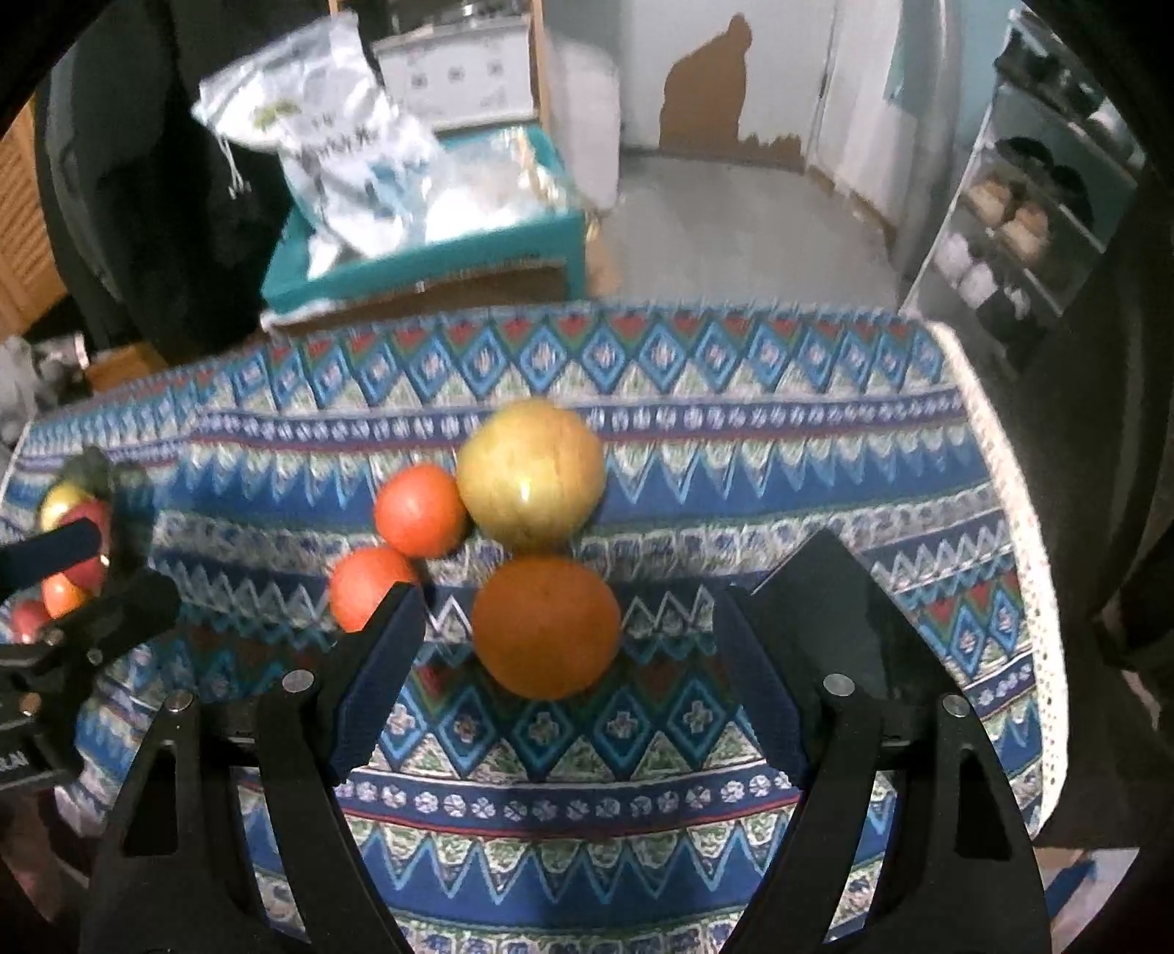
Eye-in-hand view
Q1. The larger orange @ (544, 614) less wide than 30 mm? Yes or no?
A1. no

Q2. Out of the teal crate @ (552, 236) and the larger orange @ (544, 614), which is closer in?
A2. Should be the larger orange.

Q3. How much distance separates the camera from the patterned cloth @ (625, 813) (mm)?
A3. It's about 162 mm away.

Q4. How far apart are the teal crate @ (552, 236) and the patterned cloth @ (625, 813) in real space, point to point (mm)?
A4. 462 mm

